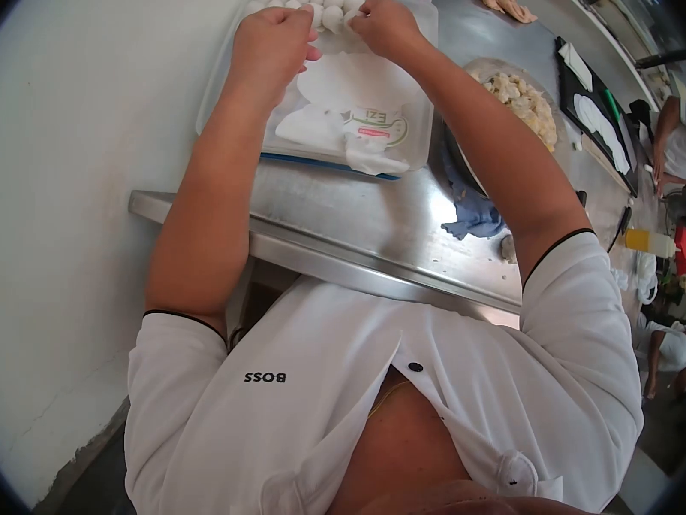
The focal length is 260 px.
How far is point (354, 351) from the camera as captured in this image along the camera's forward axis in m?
0.20

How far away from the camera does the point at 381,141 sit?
321mm

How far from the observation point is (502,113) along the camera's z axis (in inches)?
7.60

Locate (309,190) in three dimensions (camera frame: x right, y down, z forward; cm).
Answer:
(-5.4, -10.8, 41.6)

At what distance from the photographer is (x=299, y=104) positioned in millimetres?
305

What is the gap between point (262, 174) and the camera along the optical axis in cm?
40.1

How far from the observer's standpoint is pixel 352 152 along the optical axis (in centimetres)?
28.5

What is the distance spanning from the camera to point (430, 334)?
21.4 cm

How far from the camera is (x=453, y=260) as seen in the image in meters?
0.47

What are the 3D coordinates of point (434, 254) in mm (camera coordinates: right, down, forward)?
(168, -4, 465)

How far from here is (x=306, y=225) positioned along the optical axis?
432 mm

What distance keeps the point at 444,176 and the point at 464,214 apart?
0.08 metres

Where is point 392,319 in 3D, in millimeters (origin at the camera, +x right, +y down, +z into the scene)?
(46, 58, 241)
